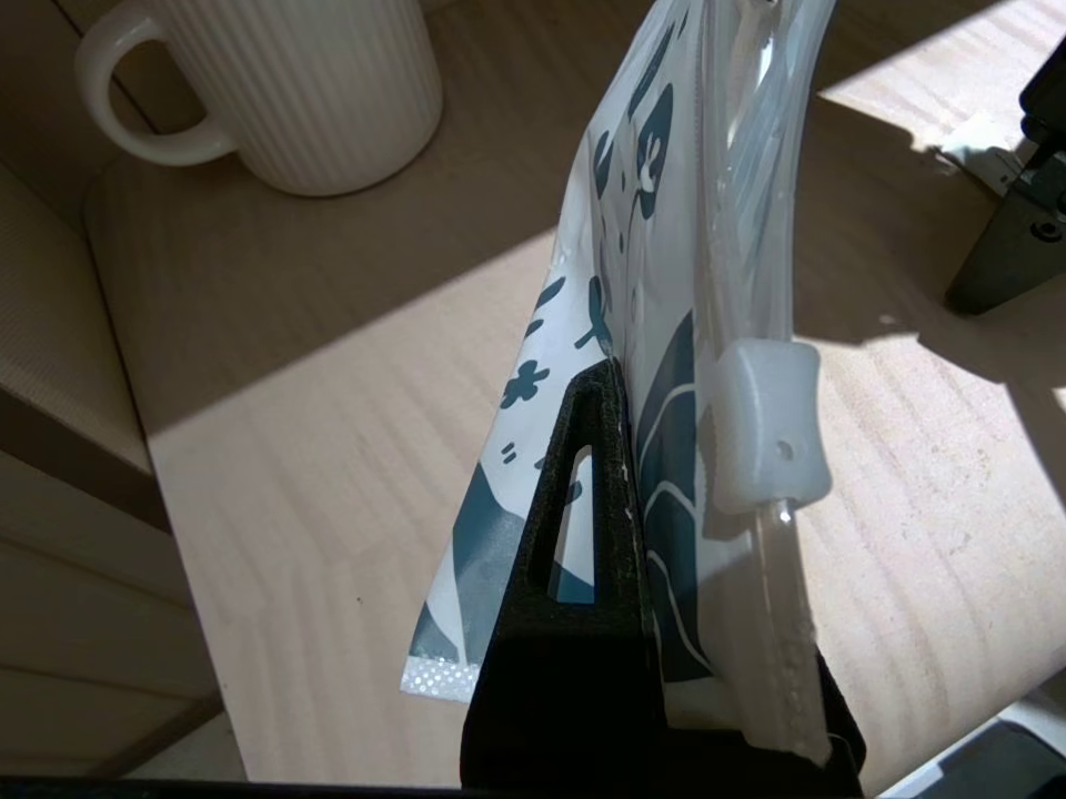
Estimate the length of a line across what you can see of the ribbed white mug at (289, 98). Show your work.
Physical size ≈ 12.6 cm
Edge pixels: (81, 98), (442, 98)
Size in pixels = 442 - 81 = 361 px
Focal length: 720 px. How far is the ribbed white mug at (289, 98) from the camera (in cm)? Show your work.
Depth = focal length · physical size / size in pixels = 720 · 12.6 / 361 = 25.1 cm
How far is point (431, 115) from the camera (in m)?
0.293
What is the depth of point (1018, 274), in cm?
21.1
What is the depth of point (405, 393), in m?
0.252
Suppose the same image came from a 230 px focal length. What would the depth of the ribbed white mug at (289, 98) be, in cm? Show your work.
Depth = focal length · physical size / size in pixels = 230 · 12.6 / 361 = 8.0 cm
